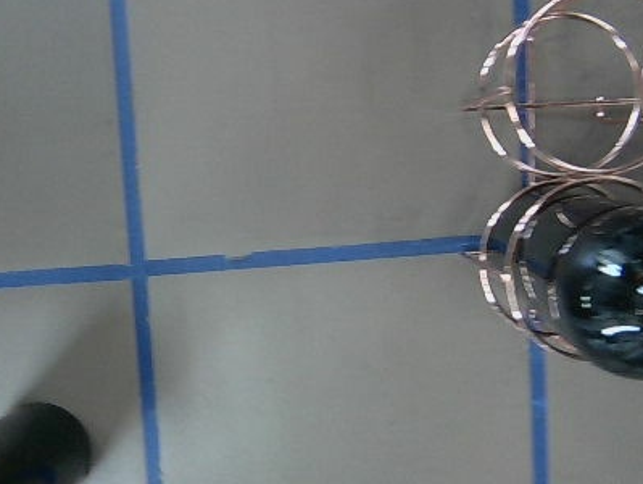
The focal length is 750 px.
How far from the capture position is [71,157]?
46.0 centimetres

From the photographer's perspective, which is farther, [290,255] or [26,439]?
[290,255]

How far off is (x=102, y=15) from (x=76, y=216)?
12.3 cm

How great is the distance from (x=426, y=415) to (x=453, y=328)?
0.189ft

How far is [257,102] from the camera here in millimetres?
457

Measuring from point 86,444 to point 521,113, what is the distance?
1.106 feet

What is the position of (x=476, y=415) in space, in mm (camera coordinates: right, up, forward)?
(97, -109, 469)

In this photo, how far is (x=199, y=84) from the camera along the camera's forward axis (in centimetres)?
45.6

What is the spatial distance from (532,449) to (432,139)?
8.02 inches

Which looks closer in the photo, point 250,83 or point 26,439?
point 26,439

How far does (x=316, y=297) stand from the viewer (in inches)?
18.29

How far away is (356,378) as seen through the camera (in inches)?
18.42

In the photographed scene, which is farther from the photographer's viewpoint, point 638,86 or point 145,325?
point 145,325

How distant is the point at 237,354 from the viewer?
46.7cm

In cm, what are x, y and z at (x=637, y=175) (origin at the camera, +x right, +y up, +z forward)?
(19.2, 4.1, 45.6)

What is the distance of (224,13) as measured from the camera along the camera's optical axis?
45.3 cm

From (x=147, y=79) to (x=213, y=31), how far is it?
1.95 inches

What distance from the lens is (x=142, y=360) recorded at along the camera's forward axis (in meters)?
0.468

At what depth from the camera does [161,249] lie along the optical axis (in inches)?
18.23

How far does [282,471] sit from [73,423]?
0.439 ft

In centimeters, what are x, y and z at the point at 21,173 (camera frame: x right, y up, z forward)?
(-18.4, 4.2, 46.0)
